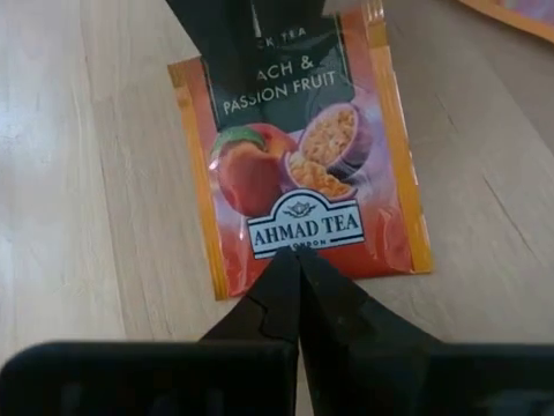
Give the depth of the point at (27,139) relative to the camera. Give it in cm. 16.4
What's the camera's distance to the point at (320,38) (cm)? 10.3
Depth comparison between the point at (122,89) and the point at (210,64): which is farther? point at (122,89)
